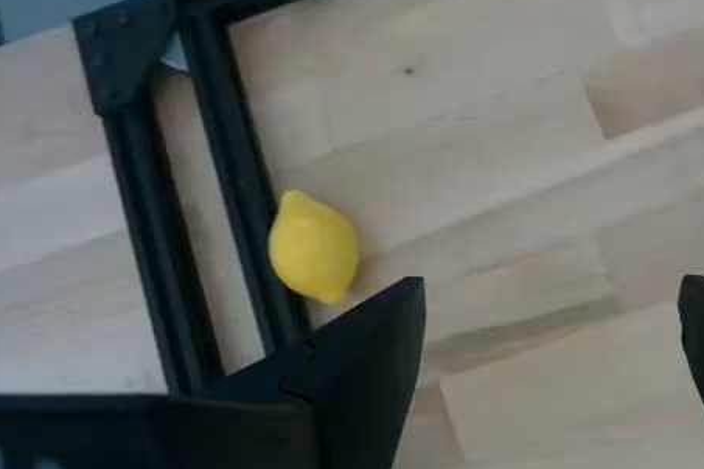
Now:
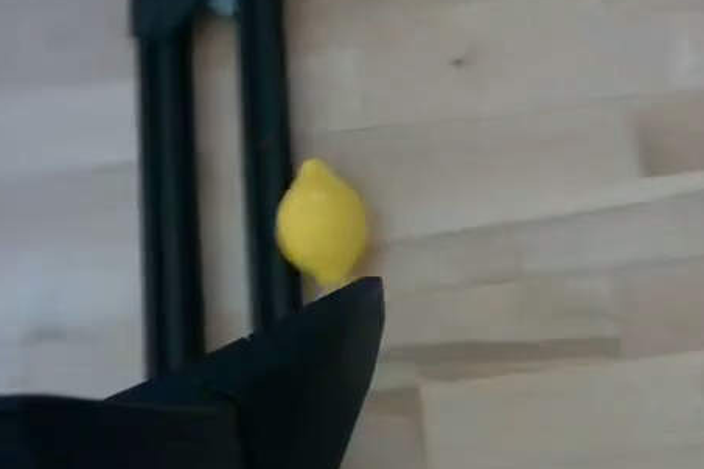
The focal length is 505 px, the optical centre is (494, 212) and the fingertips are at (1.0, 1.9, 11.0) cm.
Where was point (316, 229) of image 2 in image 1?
[309, 254]
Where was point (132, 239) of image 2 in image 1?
[137, 302]
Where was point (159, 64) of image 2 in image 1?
[127, 132]
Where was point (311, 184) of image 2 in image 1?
[295, 212]
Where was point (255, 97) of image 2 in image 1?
[225, 144]
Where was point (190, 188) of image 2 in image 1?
[182, 242]
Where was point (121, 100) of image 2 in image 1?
[101, 175]
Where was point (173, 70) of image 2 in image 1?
[142, 135]
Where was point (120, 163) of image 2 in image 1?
[113, 233]
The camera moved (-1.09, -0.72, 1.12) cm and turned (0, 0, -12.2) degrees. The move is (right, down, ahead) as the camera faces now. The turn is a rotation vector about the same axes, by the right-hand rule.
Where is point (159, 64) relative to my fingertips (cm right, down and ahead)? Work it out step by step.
In image 1: (127, 132)
Lens distortion: small
With the camera's turn undone = (127, 132) rotated by (0, 0, 12.2) degrees = (152, 56)
Shift in y = 56 - 64 = -8 px, too small to triangulate
Depth by eye ≈ 25.8 cm
Right of the camera ≈ -17.3 cm
Down from the camera ≈ -7.7 cm
Offset = (right, down, depth) - fingertips = (-17.3, -7.7, 25.8) - (1.0, 1.9, 11.0) = (-18.3, -9.6, 14.8) cm
Between the fingers? no
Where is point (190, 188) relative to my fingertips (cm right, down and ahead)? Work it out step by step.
In image 1: (182, 242)
Lens distortion: small
With the camera's turn undone = (182, 242) rotated by (0, 0, 12.2) degrees = (183, 175)
Shift in y = 175 - 188 = -13 px
Pixels from centre = 175 - 212 = -37 px
Depth = (focal length · move down - pixels from centre · move ahead) / shift = (505 · (-0.72) - (-37) · 1.12) / (-13) = (-363.6 - (-41.44)) / (-13) = -322.16 / (-13) = 24.8 cm
Right of the camera ≈ -15.1 cm
Down from the camera ≈ -1.2 cm
Offset = (right, down, depth) - fingertips = (-15.1, -1.2, 24.8) - (1.0, 1.9, 11.0) = (-16.1, -3.1, 13.8) cm
Between the fingers? no
